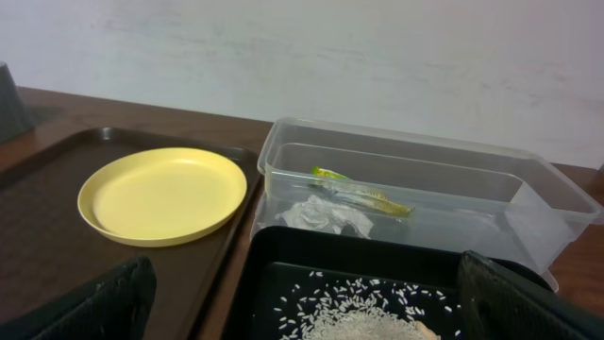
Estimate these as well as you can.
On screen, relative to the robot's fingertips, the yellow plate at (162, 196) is higher.
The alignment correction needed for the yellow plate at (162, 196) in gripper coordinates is 17.0 cm left and 11.6 cm down.
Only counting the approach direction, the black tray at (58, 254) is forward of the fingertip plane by 15.6 cm.
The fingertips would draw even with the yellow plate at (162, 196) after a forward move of 25.4 cm.
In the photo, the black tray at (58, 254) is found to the left of the gripper.
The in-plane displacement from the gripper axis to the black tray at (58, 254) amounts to 23.2 cm left and 12.4 cm down.
